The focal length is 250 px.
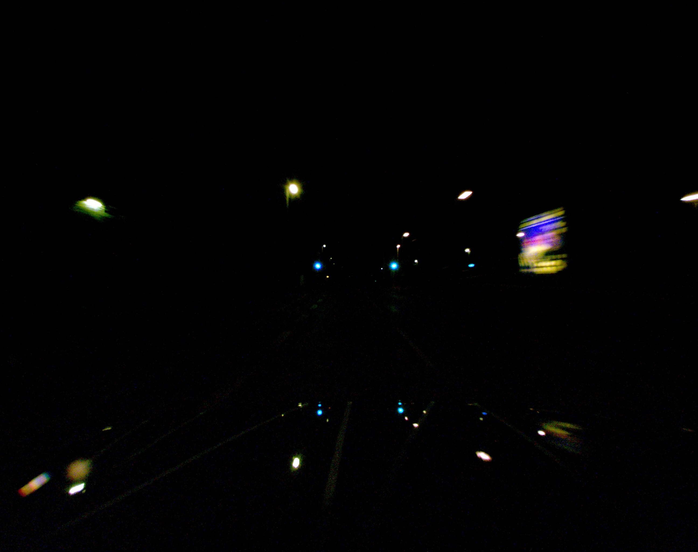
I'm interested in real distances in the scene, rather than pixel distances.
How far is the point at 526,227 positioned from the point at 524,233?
0.16 meters

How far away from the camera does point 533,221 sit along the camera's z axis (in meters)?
6.48

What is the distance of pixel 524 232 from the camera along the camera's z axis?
22.2ft

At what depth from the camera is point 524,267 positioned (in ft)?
22.4

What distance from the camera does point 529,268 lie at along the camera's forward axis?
667cm

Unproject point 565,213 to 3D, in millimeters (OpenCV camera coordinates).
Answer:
(4865, -1474, 5547)

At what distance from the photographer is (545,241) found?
6.09 meters

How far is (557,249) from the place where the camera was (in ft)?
18.7

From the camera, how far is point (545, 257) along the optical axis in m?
6.11

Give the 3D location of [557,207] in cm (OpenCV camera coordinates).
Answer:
(482, -166, 570)

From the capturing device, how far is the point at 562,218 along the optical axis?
5559 mm

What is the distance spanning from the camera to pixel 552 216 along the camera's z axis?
590cm

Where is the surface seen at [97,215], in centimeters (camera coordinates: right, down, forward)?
(-1696, -425, 1644)

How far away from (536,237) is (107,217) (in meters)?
24.5

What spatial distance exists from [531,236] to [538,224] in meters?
0.34
